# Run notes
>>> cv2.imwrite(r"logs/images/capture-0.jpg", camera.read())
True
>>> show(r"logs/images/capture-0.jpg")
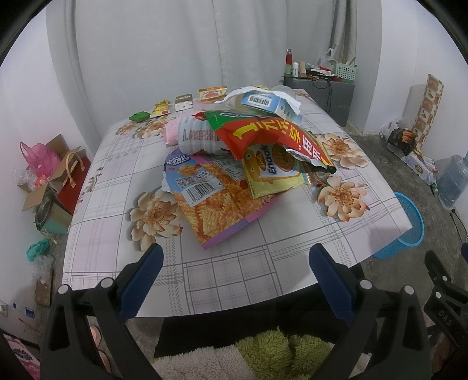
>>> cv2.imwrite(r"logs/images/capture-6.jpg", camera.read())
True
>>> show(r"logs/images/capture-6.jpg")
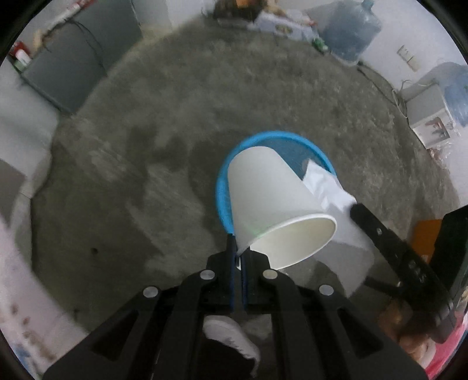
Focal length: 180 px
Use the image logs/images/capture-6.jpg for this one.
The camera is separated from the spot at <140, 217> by 502 mm.
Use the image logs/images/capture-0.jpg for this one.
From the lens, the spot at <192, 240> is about 212 mm away.
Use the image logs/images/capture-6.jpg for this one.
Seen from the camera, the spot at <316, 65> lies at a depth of 611 mm.
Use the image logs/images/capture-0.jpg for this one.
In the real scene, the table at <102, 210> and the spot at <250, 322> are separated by 289 mm, point to point.
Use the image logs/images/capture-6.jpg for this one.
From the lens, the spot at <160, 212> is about 508 mm away.
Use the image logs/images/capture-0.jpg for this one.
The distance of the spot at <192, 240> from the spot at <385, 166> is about 1318 mm.
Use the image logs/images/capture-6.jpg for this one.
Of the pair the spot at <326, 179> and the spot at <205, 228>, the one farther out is the spot at <205, 228>.
